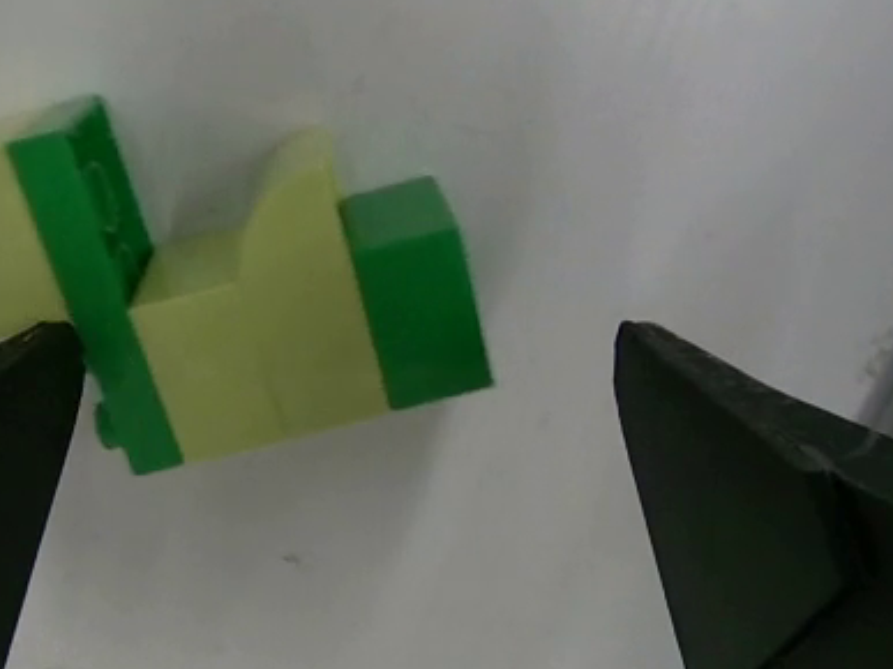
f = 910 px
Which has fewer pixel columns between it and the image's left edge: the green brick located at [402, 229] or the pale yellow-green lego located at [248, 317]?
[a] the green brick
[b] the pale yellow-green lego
[b]

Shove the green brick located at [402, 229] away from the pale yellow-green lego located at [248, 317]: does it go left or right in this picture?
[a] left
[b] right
[b]

